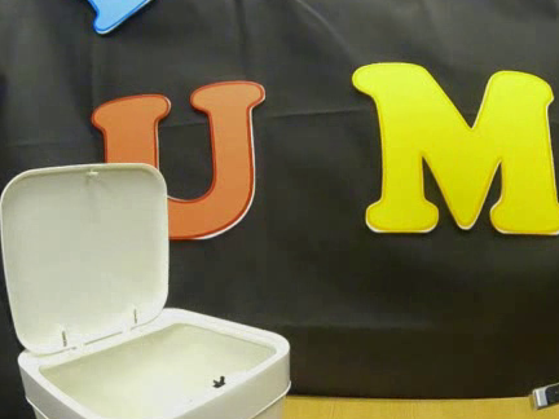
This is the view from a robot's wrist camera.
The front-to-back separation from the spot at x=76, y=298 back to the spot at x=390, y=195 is 10.6 inches.
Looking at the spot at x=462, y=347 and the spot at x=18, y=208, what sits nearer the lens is the spot at x=18, y=208.
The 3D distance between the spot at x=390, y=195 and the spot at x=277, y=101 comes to 9.6 inches.
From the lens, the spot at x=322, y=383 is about 26.1 inches away.
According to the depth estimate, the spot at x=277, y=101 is 26.1 inches from the camera.
